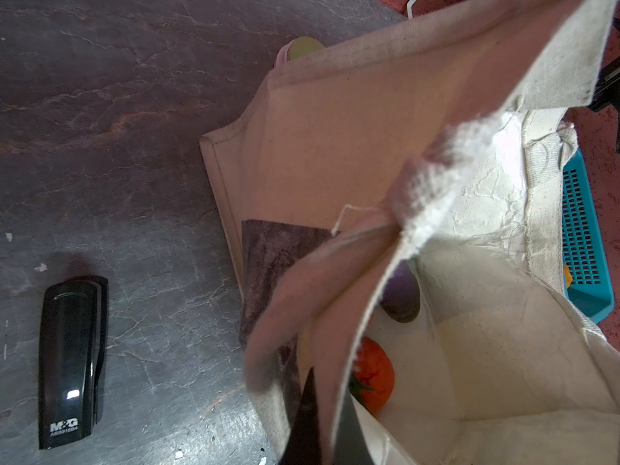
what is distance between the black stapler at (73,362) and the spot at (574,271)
About 35.0 in.
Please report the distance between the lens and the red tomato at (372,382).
Around 9.8 in.
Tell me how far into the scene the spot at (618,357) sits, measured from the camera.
Maybe 7.3 in.
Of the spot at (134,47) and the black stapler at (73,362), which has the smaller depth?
Pretty sure it's the black stapler at (73,362).
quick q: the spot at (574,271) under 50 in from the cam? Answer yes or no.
Yes
